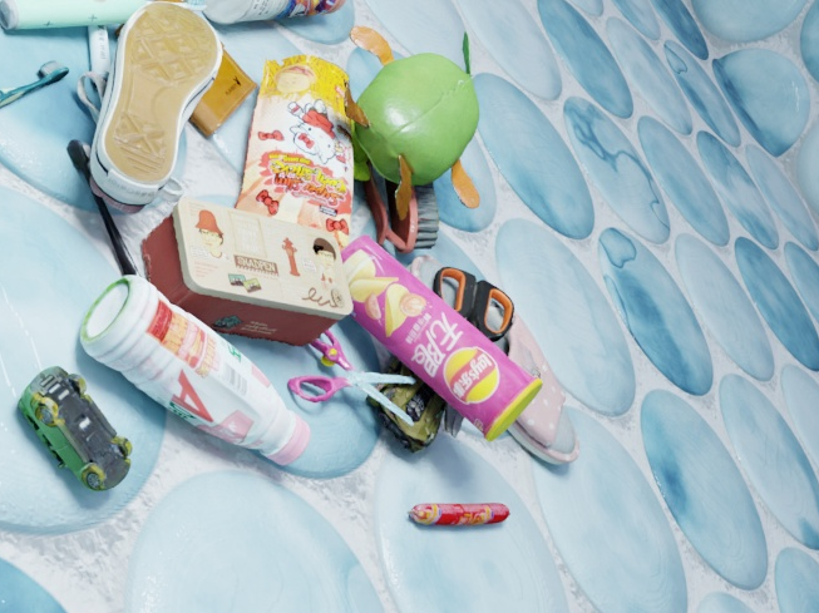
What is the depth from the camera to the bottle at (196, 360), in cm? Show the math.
Opposite edges: (93, 301), (306, 445)
Physical size parallel to the image plane ≈ 19.3 cm
Apparent size = √((306 - 93)² + (445 - 301)²) = 257 px
Focal length ≈ 1150 px
Distance from the camera = focal length · physical size / apparent size = 1150 · 19.3 / 257 = 86.4 cm
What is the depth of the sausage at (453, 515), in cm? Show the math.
Opposite edges: (408, 514), (509, 514)
Physical size parallel to the image plane ≈ 9.2 cm
Apparent size = 509 - 408 = 101 px
Distance from the camera = focal length · physical size / apparent size = 1150 · 9.2 / 101 = 104.8 cm
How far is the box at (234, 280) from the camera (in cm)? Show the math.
Opposite edges: (141, 249), (352, 300)
Physical size parallel to the image plane ≈ 18.0 cm
Apparent size = √((352 - 141)² + (300 - 249)²) = 217 px
Distance from the camera = focal length · physical size / apparent size = 1150 · 18.0 / 217 = 95.4 cm
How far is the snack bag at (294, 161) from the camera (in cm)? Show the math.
Opposite edges: (319, 57), (288, 221)
Physical size parallel to the image plane ≈ 16.4 cm
Apparent size = √((319 - 288)² + (221 - 57)²) = 167 px
Distance from the camera = focal length · physical size / apparent size = 1150 · 16.4 / 167 = 112.9 cm
